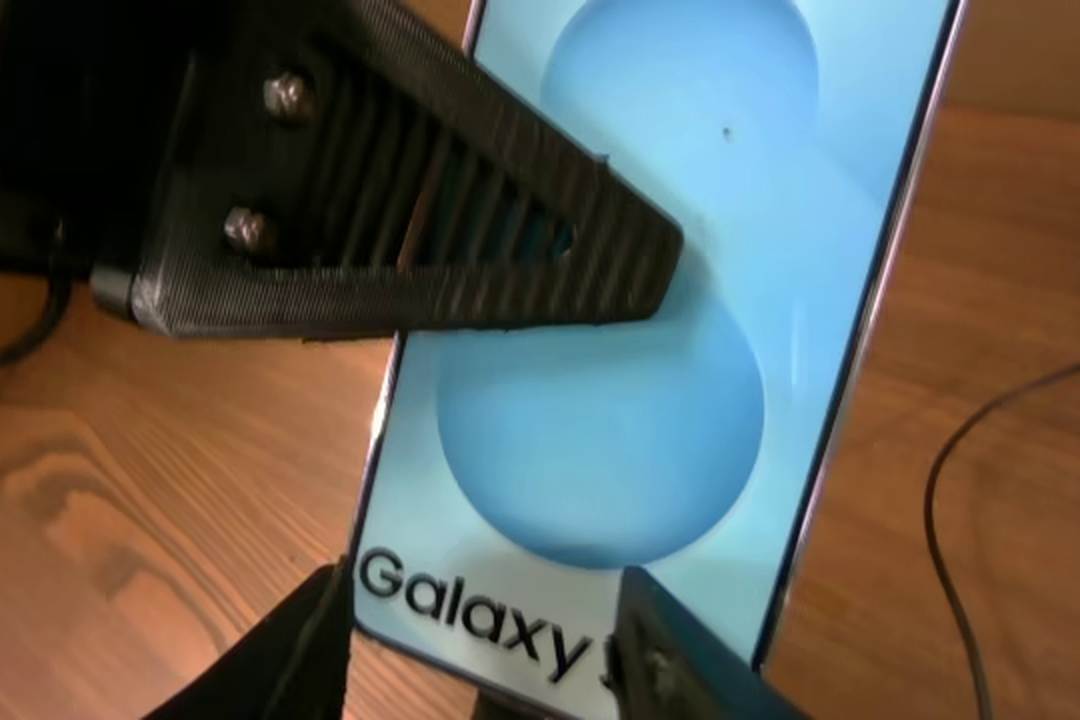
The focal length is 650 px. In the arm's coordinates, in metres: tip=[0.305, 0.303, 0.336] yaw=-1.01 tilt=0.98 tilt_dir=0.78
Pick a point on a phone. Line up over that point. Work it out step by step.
Phone: at (595, 451)
Going straight down, the gripper lands at: (503, 608)
Offset right in the picture ≈ 0.018 m
Offset up in the picture ≈ 0.022 m
Picture right, in the arm's axes = (cos(yaw), sin(yaw)) = (cos(-1.01), sin(-1.01)) = (0.532, -0.847)
Picture up, in the arm's axes = (-sin(yaw), cos(yaw)) = (0.847, 0.532)
Move = offset right × picture right + offset up × picture up = 0.018 × (0.532, -0.847) + 0.022 × (0.847, 0.532) = (0.028, -0.004) m
Target = tip + move = (0.305, 0.303) + (0.028, -0.004) = (0.333, 0.299) m
Distance to move = √(0.028² + (-0.004)²) = 0.028 m
Lined up before moving (within 0.02 m)? 0.028 ≥ 0.02, so no
